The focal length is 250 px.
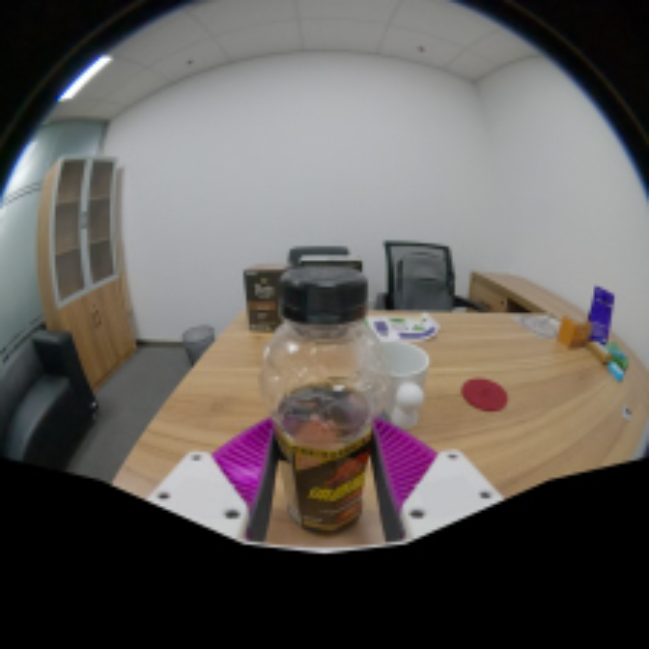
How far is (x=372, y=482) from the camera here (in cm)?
23.4

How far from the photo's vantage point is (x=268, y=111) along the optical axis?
129.9 centimetres

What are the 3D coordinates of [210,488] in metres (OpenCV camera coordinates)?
(-0.042, 0.060, 0.070)

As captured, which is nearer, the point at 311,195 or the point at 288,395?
the point at 288,395

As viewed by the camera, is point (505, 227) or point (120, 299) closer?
point (505, 227)

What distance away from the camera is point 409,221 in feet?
5.252

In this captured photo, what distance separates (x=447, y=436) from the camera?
285 mm

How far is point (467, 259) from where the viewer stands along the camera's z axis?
167.4 centimetres

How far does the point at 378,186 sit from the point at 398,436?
5.718 feet

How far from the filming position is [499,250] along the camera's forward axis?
162.8 cm

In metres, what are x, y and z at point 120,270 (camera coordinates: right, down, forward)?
(-1.832, -0.464, 1.641)

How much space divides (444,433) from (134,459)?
422mm

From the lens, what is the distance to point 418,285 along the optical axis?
4.103 ft

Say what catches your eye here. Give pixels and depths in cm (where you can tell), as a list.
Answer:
- red round disc (485, 389): 36.3 cm
- wooden cabinet (88, 256)
- small white cup (407, 392): 25.8 cm
- brown box (265, 294): 56.0 cm
- clear plastic bottle (323, 407)
- wooden table (522, 421): 27.7 cm

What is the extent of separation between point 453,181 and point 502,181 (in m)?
0.465

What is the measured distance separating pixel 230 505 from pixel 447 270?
4.912 feet

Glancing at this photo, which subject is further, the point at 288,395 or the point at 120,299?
the point at 120,299

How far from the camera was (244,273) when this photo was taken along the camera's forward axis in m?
0.543
